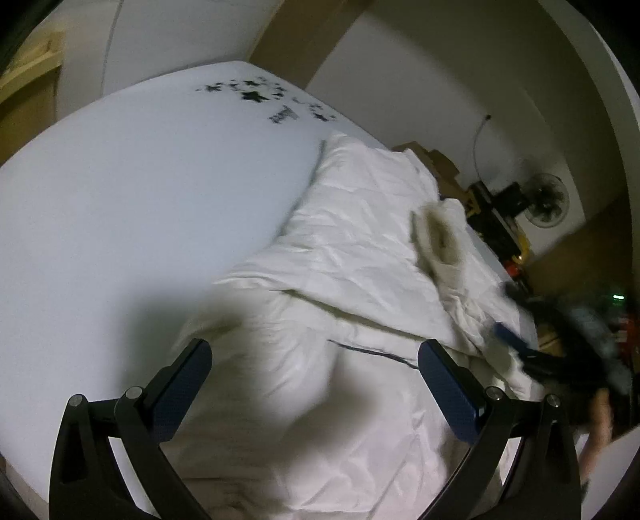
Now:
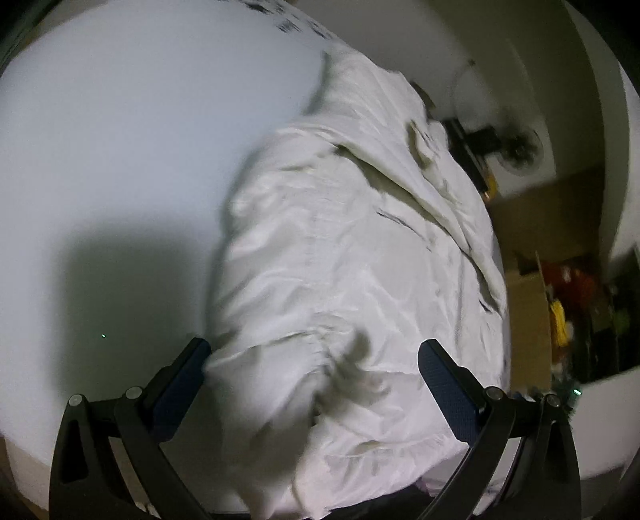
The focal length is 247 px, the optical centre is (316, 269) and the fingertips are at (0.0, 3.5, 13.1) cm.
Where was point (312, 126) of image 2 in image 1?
[250, 274]
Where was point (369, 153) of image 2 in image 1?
[320, 296]
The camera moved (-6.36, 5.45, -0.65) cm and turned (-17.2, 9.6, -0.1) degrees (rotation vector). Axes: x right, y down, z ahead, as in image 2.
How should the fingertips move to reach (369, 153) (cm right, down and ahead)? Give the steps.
In image 1: (320, 296)
Lens distortion: small
Corrected for the turn = (320, 296) rotated by (17.2, -9.6, 0.1) degrees = (278, 221)
Shift in x = 278 - 369 = -91 px
Pixels from centre = 278 - 316 = -38 px
Depth = (focal length * move right - pixels from centre * move ahead) / shift = (247 * (-6.36) - (-38) * (-0.65)) / (-91) = (-1570.92 - 24.7) / (-91) = -1595.62 / (-91) = 17.5 cm
Right of the camera: about 4.2 cm
Down from the camera: about -9.1 cm
From the fingertips = (right, down, depth) - fingertips = (4.2, -9.1, 17.5) - (0.0, 3.5, 13.1) = (4.2, -12.6, 4.4) cm
Between the fingers? no
